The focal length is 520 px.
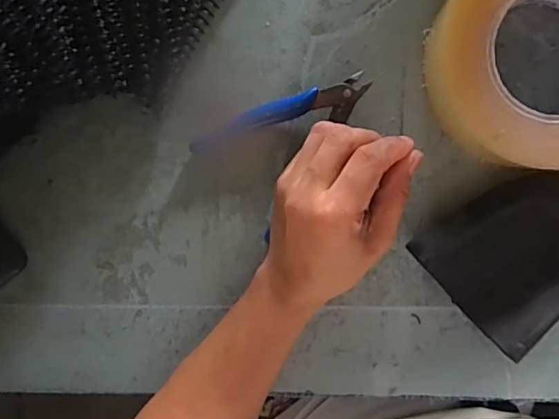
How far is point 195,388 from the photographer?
33.0cm

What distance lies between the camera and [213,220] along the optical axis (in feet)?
1.185

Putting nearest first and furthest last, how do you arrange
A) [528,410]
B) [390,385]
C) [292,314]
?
[292,314] < [390,385] < [528,410]

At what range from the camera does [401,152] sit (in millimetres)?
290

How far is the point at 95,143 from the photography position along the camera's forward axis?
362mm

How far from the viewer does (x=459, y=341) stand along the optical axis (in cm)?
35.4

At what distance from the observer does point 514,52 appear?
0.328 metres

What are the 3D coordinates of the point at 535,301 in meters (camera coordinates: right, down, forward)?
(0.162, 0.058, 0.323)

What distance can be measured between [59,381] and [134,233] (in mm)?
125

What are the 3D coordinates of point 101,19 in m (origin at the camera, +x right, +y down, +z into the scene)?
(-0.108, -0.116, 0.319)

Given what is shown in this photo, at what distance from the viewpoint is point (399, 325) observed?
355 millimetres

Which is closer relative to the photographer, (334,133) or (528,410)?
(334,133)

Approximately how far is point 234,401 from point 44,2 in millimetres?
262

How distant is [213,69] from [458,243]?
0.647 feet

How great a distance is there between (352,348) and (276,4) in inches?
9.43

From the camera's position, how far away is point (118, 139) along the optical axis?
36.0cm

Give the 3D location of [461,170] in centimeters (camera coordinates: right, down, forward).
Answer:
(12.1, -2.6, 34.2)

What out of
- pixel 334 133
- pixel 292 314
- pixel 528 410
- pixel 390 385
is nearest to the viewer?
pixel 334 133

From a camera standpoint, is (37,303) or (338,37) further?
(37,303)

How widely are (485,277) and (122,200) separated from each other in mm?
250

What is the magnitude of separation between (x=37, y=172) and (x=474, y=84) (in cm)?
29.0

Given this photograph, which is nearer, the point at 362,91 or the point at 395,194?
the point at 395,194

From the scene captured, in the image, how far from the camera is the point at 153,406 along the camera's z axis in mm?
341
